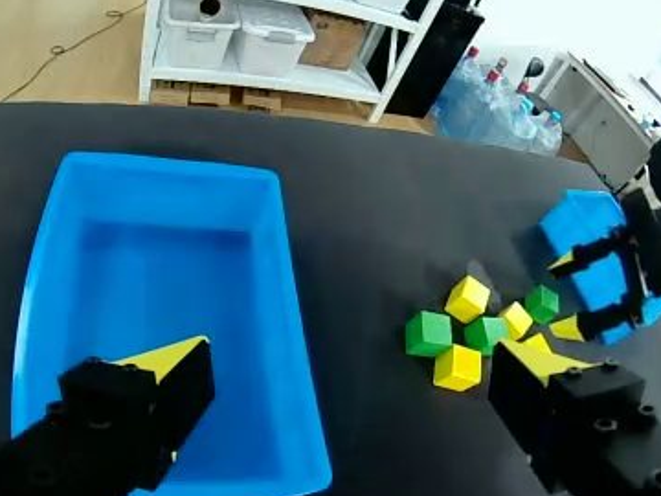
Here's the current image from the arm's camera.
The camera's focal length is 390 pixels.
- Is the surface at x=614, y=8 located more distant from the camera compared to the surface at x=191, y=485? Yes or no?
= yes
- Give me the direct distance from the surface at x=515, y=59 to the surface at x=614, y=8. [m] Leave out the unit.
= 1.00
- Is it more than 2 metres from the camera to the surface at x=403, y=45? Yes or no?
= no
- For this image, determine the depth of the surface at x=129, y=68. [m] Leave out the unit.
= 1.42
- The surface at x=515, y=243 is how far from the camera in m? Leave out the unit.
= 0.48
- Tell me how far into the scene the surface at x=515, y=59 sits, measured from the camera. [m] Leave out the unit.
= 2.17
